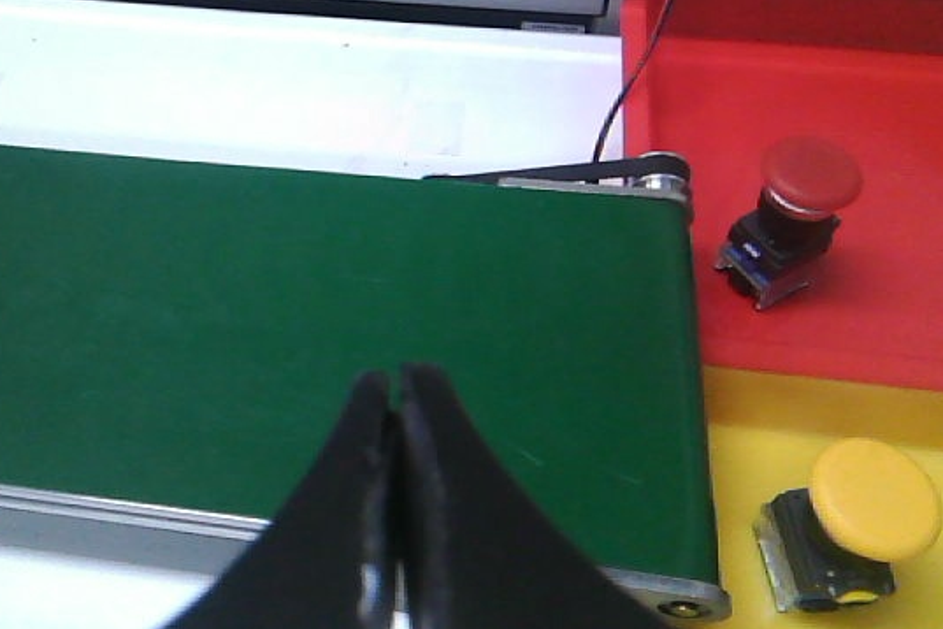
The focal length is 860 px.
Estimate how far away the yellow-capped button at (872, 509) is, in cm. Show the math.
Real span ≈ 3.6 cm
Opposite edges: (855, 554), (897, 449)
Span in the image = √((897 - 855)² + (554 - 449)²) = 113 px
Depth = focal length × real span / span in the image = 860 × 3.6 / 113 = 27.4 cm
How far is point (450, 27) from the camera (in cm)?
53.3
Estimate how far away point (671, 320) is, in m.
0.316
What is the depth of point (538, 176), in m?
0.369
